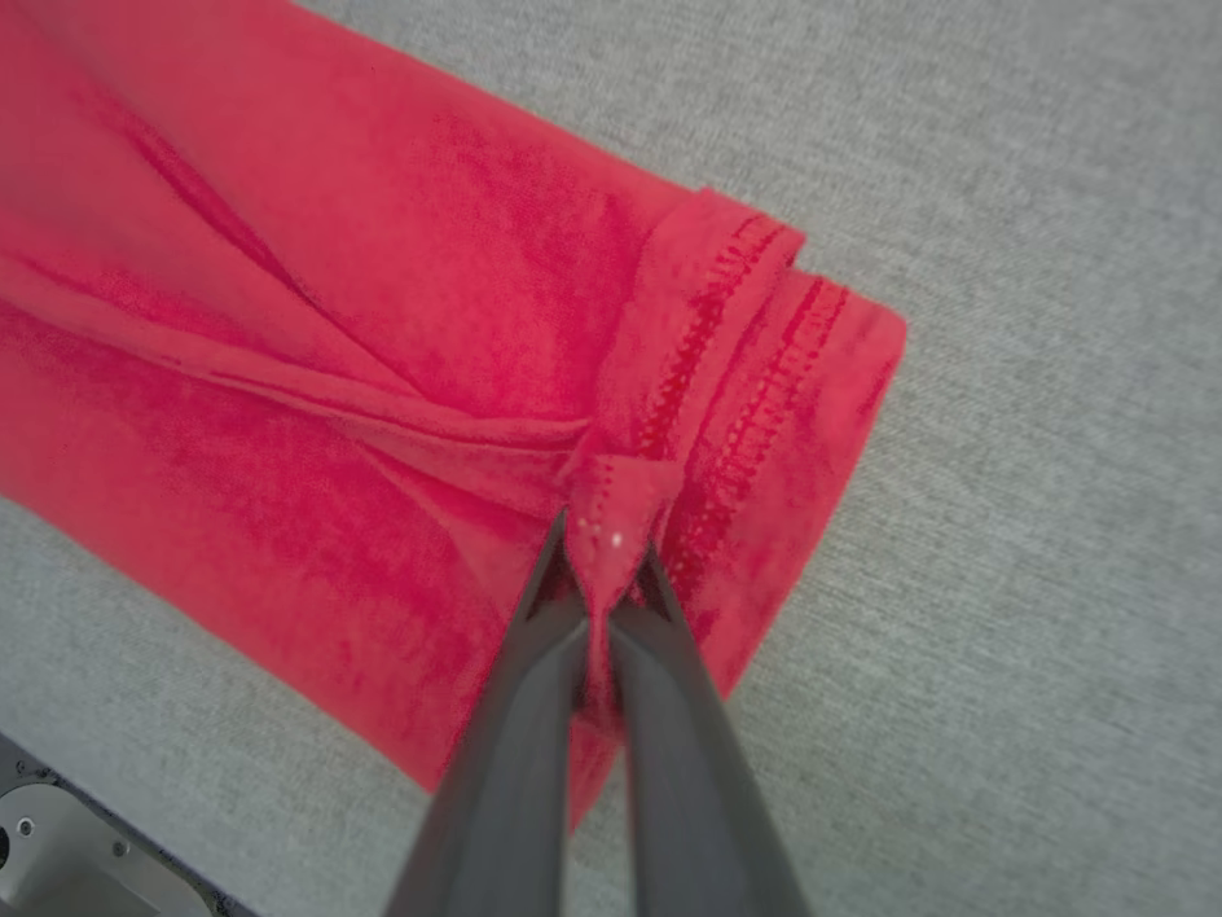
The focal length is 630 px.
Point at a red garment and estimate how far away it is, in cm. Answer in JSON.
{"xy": [290, 315], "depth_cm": 12.7}
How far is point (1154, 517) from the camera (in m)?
0.11
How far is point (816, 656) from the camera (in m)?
0.12
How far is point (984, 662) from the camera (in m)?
0.11
